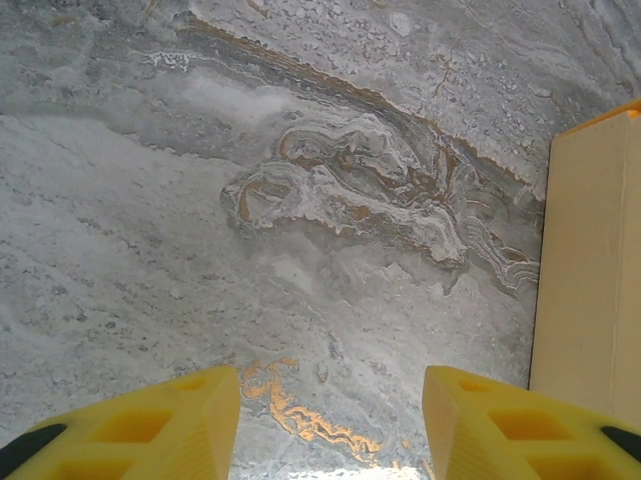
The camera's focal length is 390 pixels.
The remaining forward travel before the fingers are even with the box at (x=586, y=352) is 5 centimetres.
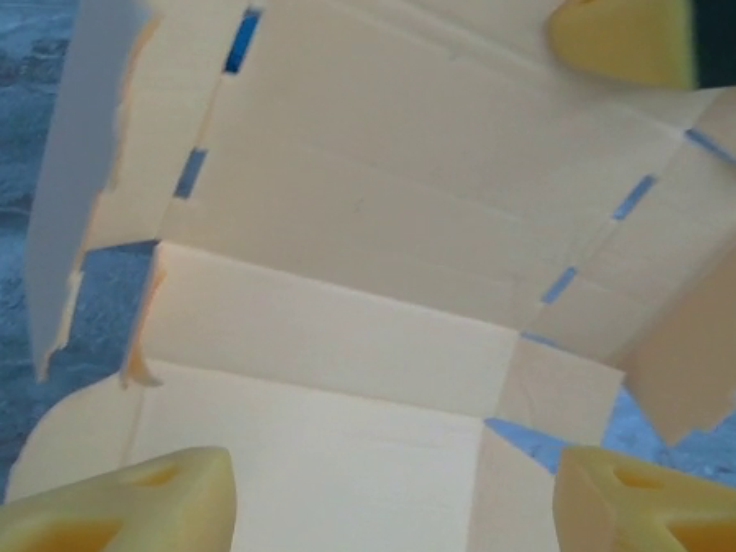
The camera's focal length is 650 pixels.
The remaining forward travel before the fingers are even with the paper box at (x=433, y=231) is 12 centimetres.
